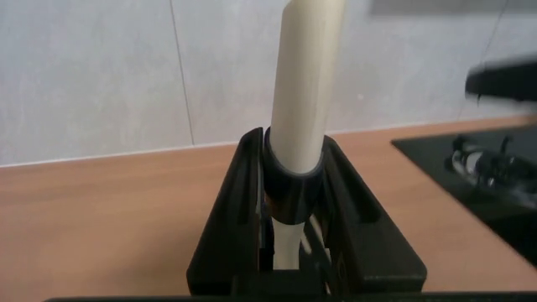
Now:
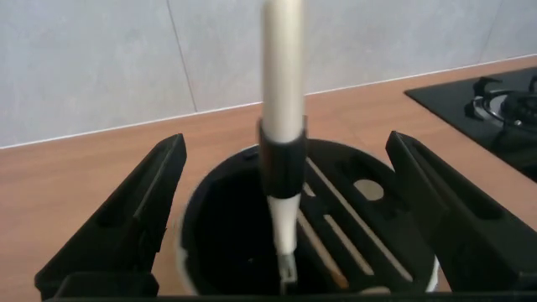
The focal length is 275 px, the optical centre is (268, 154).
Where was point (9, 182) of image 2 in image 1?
[2, 204]
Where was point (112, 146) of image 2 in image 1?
[109, 174]
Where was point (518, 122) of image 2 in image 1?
[491, 180]
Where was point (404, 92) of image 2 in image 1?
[391, 142]
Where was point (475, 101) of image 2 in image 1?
[454, 155]
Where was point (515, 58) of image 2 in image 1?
[491, 116]
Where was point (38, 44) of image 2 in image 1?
[50, 71]
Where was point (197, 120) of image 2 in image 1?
[194, 153]
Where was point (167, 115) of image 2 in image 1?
[164, 145]
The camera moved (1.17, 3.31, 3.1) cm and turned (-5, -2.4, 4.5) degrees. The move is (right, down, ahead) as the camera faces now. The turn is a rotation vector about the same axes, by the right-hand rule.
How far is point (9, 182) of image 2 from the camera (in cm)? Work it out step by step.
Match in image 1: (2, 204)
Lens distortion: too large to triangulate
Depth by eye ≈ 48.8 cm
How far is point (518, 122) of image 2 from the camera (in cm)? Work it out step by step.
Match in image 1: (491, 180)
Lens distortion: too large to triangulate
Depth by eye ≈ 57.0 cm
